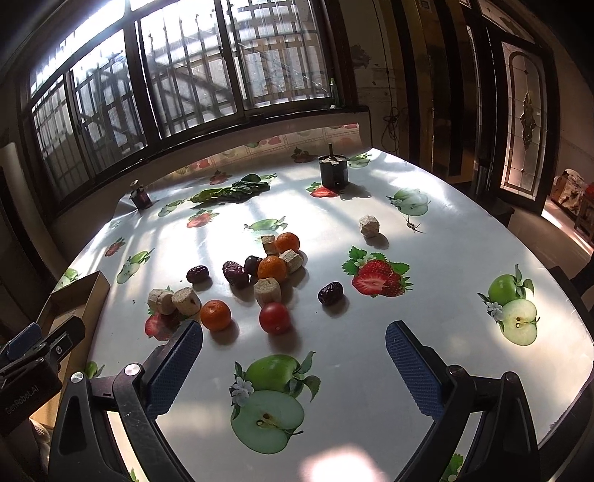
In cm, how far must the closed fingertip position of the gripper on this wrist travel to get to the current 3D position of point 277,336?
9.0

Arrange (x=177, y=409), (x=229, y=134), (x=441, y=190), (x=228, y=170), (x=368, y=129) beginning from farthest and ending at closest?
(x=368, y=129) → (x=229, y=134) → (x=228, y=170) → (x=441, y=190) → (x=177, y=409)

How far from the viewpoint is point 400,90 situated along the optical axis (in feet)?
3.371

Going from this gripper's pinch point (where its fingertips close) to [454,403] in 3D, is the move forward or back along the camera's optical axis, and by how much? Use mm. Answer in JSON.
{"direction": "back", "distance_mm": 83}

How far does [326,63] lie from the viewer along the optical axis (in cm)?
100.4

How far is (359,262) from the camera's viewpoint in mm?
265

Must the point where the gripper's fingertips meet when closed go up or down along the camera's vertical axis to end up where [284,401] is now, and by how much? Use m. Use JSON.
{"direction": "down", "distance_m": 0.080}

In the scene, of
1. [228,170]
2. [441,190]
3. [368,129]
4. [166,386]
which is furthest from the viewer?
[368,129]

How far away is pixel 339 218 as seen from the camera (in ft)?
1.151

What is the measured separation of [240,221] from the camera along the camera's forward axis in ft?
1.310

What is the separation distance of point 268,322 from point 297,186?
0.354 m

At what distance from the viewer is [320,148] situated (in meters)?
0.649

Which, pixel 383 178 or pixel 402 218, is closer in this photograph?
pixel 402 218

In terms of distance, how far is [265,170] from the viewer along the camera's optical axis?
0.620 metres

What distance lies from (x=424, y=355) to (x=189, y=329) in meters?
0.103

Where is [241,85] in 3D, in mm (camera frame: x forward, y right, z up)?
(1065, -317, 1033)

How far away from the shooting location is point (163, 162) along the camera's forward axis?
3.741 ft

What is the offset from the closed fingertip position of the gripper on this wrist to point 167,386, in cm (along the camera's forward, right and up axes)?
(-6.1, -5.0, -1.4)

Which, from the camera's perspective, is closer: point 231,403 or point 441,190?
point 231,403

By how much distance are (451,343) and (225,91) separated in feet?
5.074

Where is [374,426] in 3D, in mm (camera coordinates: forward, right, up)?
(126, 60, -126)

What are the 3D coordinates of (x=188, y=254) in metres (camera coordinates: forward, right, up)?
(0.345, -0.171, 0.002)

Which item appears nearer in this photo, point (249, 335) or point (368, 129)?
point (249, 335)

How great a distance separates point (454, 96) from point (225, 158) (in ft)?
4.187

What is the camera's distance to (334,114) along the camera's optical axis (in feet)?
3.766

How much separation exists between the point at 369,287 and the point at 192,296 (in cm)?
19.9

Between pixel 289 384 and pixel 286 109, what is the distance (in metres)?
1.432
